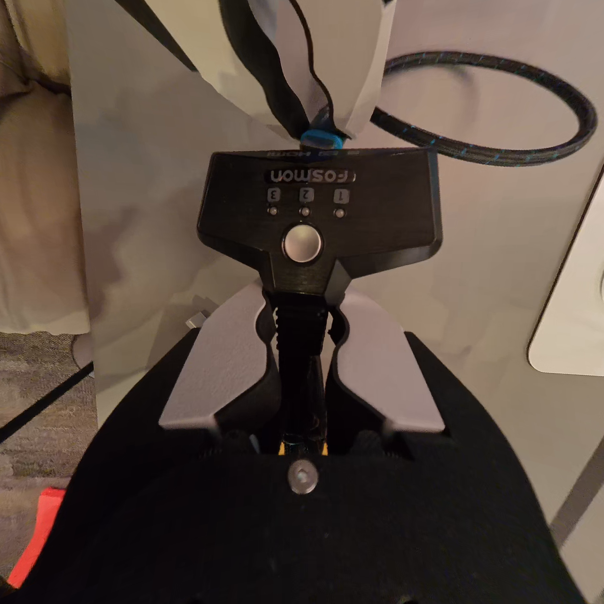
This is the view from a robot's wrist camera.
From the viewpoint of this photo, the spot at pixel x=473, y=593 is 3.7 cm away.
From the viewpoint of this photo, the spot at pixel x=385, y=345 is 8.6 cm away.
From the viewpoint of this photo, the spot at pixel x=173, y=326 is 21.5 cm away.
